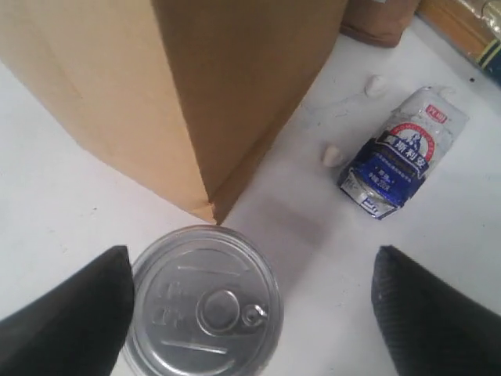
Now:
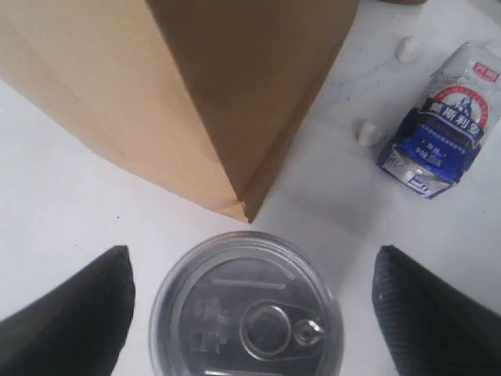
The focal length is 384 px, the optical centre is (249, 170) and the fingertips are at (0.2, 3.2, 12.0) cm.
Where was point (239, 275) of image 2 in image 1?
[200, 263]
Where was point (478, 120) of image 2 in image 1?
[425, 154]
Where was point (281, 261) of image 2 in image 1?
[239, 254]
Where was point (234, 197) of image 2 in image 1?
[205, 197]
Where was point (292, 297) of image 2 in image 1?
[244, 285]
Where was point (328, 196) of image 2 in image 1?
[291, 208]
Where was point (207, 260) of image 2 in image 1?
[173, 248]
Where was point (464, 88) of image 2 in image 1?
[416, 126]
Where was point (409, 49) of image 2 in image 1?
[376, 86]
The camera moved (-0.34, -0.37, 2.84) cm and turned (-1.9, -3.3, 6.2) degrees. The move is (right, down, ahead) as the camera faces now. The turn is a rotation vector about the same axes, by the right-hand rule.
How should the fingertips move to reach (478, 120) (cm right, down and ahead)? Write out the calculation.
Same point in image 1: (425, 154)
Lens distortion: small
With the camera's turn undone = (425, 154) rotated by (1.9, 3.3, -6.2) degrees = (449, 120)
Disparity in x = 449 - 478 = -29 px
Pixels from centre = 449 - 249 = 200 px
Depth = (focal length · move right - pixels from centre · move ahead) / disparity = (384 · (-0.34) - 200 · 2.84) / (-29) = (-130.56 - 568) / (-29) = -698.56 / (-29) = 24.1 cm
Right of the camera ≈ 14.2 cm
Down from the camera ≈ -3.1 cm
From the fingertips = (right, down, depth) - fingertips = (14.2, -3.1, 24.1) - (0.2, 3.2, 12.0) = (14.0, -6.3, 12.1) cm
Is that point where the fingertips would close? no
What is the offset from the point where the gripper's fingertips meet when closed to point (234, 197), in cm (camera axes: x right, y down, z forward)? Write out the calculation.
Same point in image 1: (205, 197)
Lens distortion: small
With the camera's turn undone = (205, 197) rotated by (1.9, 3.3, -6.2) degrees = (230, 188)
Disparity in y = 188 - 197 = -9 px, too small to triangulate
Depth by eye ≈ 20.0 cm
Right of the camera = (x - centre x) · depth / focal length = (234 - 249) · 20.0 / 384 = -0.8 cm
Down from the camera = (y - centre y) · depth / focal length = (197 - 170) · 20.0 / 384 = 1.4 cm
From the fingertips = (right, down, depth) - fingertips = (-0.8, 1.4, 20.0) - (0.2, 3.2, 12.0) = (-1.0, -1.8, 8.0) cm
Is that point where the fingertips would close? no
